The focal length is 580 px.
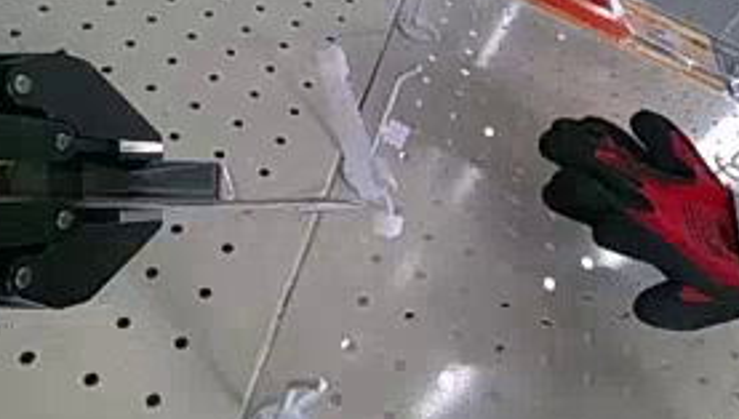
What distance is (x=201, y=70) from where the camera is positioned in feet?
1.270

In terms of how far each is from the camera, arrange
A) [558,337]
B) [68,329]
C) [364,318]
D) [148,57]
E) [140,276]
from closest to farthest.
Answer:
1. [68,329]
2. [140,276]
3. [364,318]
4. [558,337]
5. [148,57]

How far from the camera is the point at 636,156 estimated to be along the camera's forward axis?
0.343 m

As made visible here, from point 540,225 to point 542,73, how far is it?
173 mm

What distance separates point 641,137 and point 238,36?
284 millimetres

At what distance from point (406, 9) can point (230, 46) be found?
0.170 meters

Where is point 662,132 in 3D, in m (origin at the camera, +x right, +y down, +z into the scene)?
(0.182, -0.048, 0.346)

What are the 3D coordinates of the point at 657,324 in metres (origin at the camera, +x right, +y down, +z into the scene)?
(0.160, 0.064, 0.315)

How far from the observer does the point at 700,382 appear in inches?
14.48

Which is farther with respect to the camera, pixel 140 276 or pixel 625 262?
pixel 625 262

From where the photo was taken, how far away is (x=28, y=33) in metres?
0.361

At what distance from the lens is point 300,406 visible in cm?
28.7

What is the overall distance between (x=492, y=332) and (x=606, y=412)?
3.19 inches

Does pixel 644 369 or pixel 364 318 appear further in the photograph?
pixel 644 369

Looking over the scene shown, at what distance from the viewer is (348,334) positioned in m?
0.316

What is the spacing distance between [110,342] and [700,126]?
533 mm

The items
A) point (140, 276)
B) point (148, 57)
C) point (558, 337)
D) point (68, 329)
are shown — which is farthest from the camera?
point (148, 57)

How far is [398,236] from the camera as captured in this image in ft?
1.183

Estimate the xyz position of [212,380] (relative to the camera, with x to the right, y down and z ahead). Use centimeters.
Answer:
(-7.5, 8.1, 28.3)

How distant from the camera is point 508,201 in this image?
15.97 inches

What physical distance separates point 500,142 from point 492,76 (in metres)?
0.076

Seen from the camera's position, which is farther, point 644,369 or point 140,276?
point 644,369

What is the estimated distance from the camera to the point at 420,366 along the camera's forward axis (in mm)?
318
